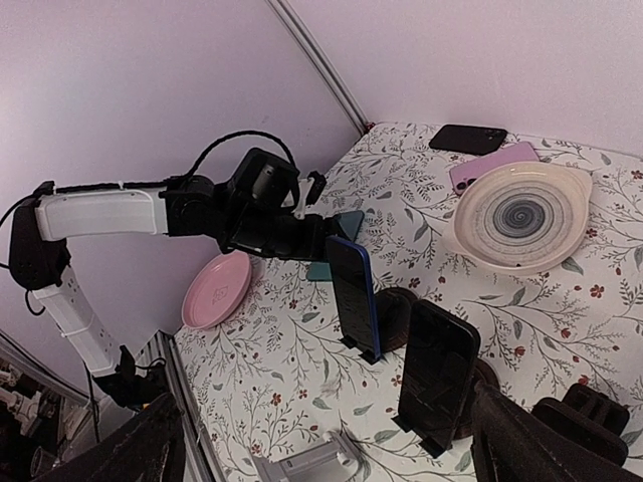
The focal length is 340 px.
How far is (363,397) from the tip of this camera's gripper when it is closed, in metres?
0.314

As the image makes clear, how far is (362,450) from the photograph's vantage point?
32.7 centimetres

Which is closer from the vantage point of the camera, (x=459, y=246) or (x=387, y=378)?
(x=387, y=378)

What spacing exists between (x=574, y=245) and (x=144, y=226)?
0.501 meters

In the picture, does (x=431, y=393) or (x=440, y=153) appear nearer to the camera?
(x=431, y=393)

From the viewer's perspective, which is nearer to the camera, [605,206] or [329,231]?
[605,206]

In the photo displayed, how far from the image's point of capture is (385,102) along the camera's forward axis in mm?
735

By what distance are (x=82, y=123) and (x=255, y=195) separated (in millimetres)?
455

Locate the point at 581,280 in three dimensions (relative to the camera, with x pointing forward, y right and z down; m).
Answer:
(0.302, 0.285, 0.046)

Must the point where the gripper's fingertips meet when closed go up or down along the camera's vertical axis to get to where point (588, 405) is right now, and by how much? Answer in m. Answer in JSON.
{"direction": "down", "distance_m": 0.087}

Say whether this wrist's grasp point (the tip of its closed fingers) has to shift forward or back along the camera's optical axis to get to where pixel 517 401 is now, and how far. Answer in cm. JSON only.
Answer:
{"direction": "forward", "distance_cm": 17.7}

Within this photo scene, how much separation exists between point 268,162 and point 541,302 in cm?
35.6

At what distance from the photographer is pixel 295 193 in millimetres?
441

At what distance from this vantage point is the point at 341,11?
0.570m

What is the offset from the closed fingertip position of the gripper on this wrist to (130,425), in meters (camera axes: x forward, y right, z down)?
(-0.024, -0.051, -0.005)

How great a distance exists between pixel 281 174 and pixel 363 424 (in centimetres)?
31.0

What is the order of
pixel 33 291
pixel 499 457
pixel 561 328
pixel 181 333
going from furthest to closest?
pixel 181 333, pixel 33 291, pixel 561 328, pixel 499 457

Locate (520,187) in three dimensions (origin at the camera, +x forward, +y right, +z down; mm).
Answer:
(420, 276, -73)

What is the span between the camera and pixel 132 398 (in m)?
0.495

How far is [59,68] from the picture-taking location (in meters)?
0.478

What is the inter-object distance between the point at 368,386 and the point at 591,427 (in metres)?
0.278

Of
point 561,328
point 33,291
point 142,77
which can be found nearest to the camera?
point 561,328

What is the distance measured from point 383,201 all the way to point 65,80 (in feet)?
2.200

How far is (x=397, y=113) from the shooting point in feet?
2.406

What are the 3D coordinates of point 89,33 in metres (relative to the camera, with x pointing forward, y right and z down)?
(0.485, -0.464, -0.409)

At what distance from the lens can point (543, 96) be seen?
1.331ft

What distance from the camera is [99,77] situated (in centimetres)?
53.0
